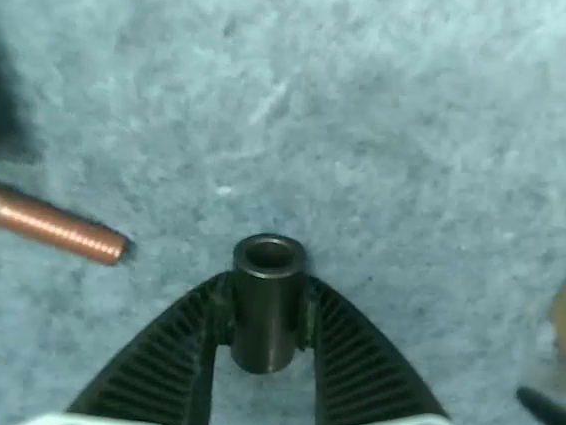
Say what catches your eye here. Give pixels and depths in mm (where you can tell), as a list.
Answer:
- carpet (379, 114)
- dark sleeve (268, 327): 117 mm
- copper bolt (54, 230): 117 mm

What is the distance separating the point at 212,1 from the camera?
3.57 inches

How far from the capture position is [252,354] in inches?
4.87

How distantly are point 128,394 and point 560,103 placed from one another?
0.110 metres

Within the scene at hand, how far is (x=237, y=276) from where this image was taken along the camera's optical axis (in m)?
0.112

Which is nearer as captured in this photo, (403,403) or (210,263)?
(403,403)

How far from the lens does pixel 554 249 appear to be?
123 mm

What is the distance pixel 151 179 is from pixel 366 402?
2.85 inches

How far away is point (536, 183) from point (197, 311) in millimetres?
89

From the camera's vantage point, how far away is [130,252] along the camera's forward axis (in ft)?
0.423

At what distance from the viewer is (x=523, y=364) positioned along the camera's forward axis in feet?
0.490

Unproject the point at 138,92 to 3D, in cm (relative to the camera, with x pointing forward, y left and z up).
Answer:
(10.1, 3.2, 2.7)

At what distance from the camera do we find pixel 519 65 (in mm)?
96

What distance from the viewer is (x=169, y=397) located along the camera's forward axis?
0.277ft

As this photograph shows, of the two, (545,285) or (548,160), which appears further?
(545,285)

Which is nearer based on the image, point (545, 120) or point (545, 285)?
point (545, 120)

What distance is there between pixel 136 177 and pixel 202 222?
0.021m

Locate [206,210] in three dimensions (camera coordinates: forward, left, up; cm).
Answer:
(12.1, 2.0, 0.1)
